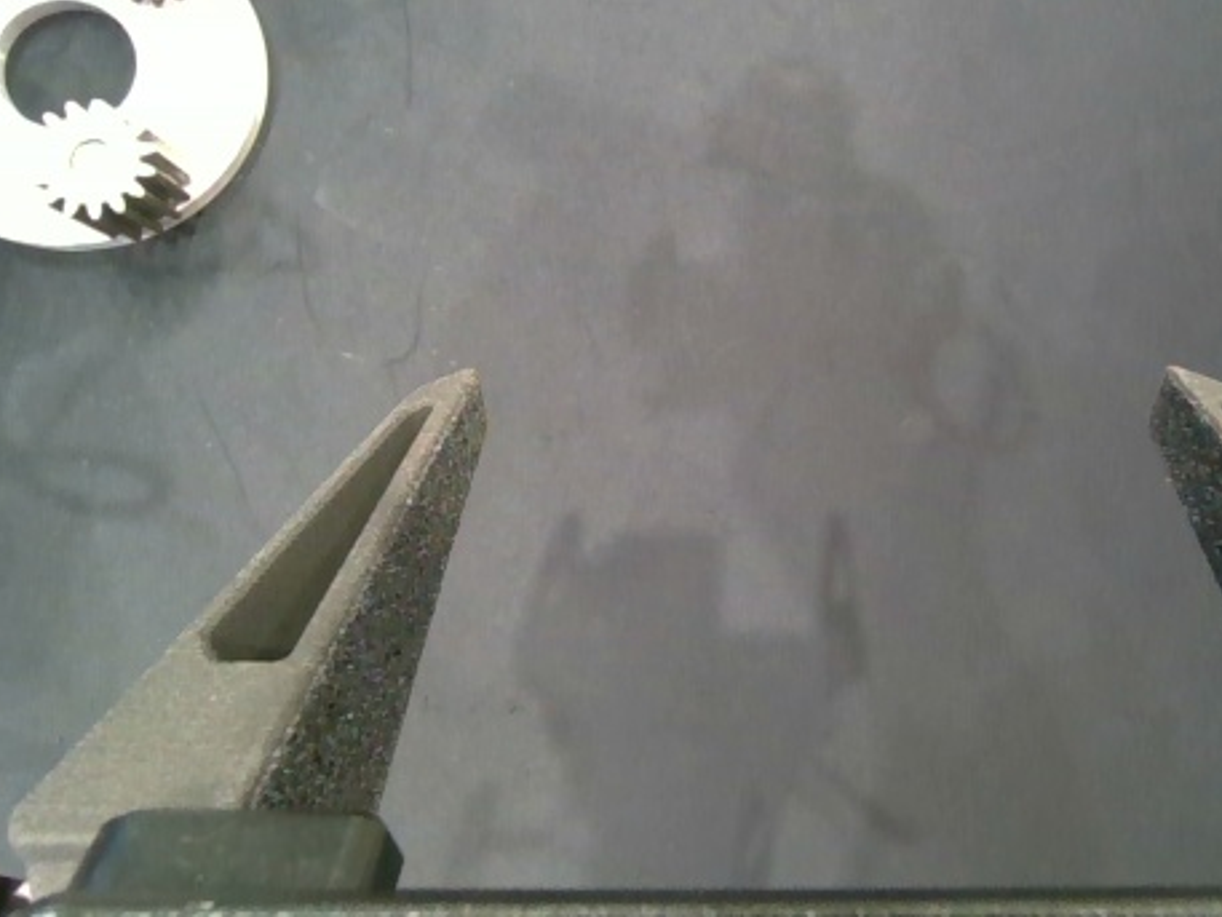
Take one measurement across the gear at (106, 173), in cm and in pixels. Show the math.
Physical size ≈ 3.8 cm
Edges: (76, 220), (137, 128)
Size in pixels = √((137 - 76)² + (220 - 128)²) = 110 px
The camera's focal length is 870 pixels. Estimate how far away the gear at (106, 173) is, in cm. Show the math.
Depth = focal length × physical size / size in pixels = 870 × 3.8 / 110 = 30.1 cm
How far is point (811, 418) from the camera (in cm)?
35.2
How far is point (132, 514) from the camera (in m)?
0.320
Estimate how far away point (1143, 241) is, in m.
0.375
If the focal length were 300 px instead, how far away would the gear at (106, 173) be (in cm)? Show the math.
Depth = focal length × physical size / size in pixels = 300 × 3.8 / 110 = 10.4 cm
